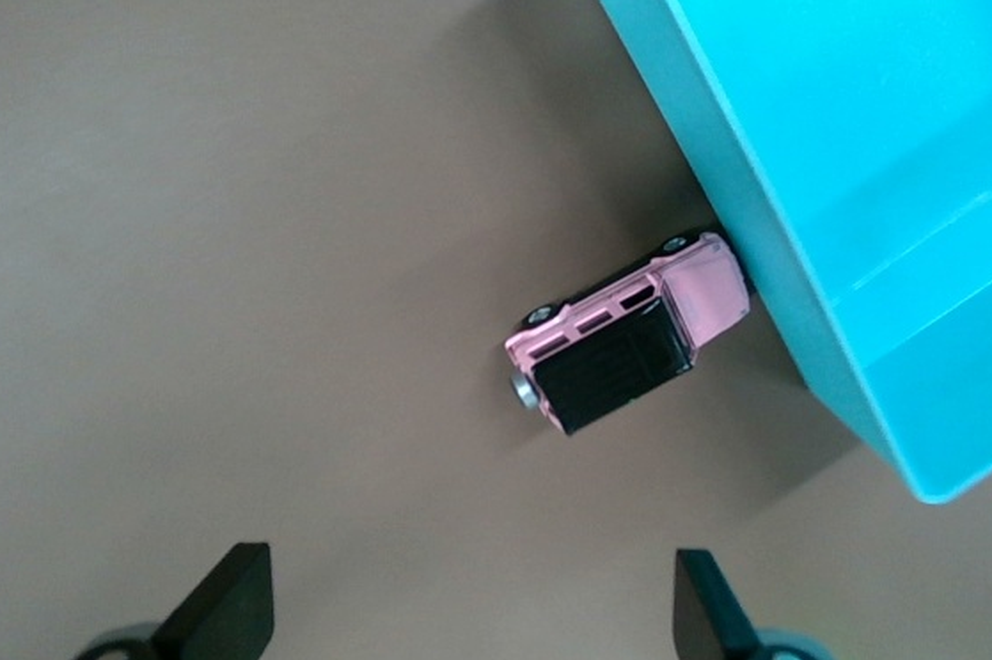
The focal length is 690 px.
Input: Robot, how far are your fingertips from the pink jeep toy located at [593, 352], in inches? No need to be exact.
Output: about 7 inches
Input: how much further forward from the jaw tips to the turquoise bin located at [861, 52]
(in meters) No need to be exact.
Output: about 0.21 meters
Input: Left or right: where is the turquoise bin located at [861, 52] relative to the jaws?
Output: right
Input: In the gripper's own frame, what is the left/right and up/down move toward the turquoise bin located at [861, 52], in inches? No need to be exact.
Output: right: 7 inches and up: 7 inches
